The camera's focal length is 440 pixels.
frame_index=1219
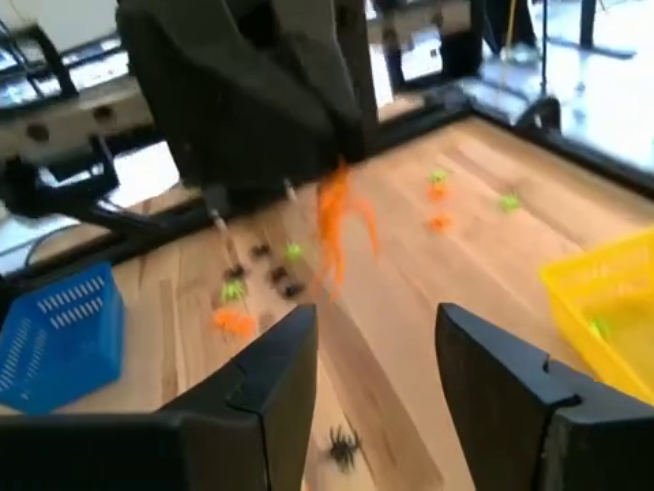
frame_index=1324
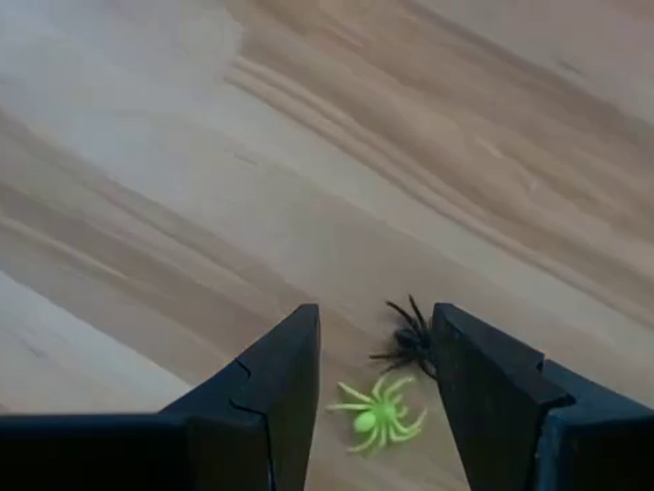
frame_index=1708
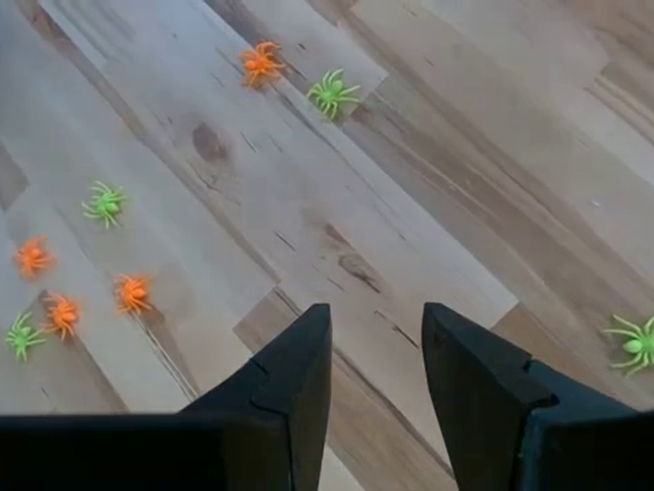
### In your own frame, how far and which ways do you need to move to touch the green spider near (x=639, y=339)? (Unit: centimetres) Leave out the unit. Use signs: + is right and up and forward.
(13.7, -6.4, 9.2)

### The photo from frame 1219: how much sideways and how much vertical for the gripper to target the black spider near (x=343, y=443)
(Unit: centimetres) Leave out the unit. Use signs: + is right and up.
(-1.0, -19.7)

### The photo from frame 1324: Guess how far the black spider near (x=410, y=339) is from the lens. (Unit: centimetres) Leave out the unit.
16.1

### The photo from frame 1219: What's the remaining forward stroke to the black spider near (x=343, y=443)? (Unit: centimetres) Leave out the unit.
15.9

